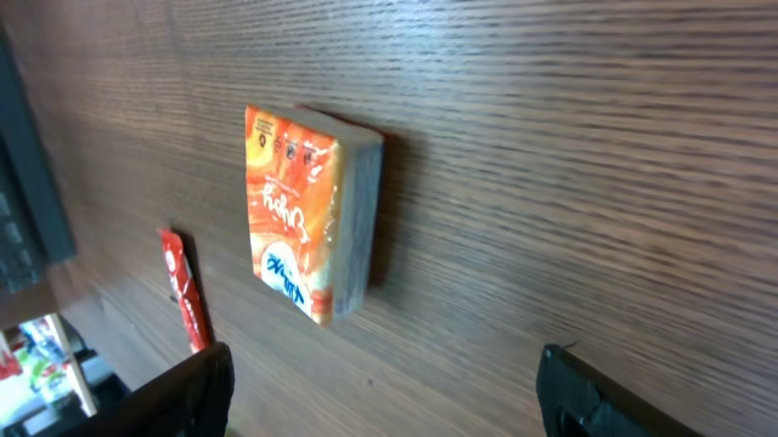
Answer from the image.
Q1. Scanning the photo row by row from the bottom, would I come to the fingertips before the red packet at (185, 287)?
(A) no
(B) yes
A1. B

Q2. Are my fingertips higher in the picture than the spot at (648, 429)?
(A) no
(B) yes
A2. B

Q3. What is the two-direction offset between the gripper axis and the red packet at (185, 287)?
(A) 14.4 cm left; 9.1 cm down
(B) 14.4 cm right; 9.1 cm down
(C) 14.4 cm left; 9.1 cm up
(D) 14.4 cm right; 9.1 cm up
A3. A

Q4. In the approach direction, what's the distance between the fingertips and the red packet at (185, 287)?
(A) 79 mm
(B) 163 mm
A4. B

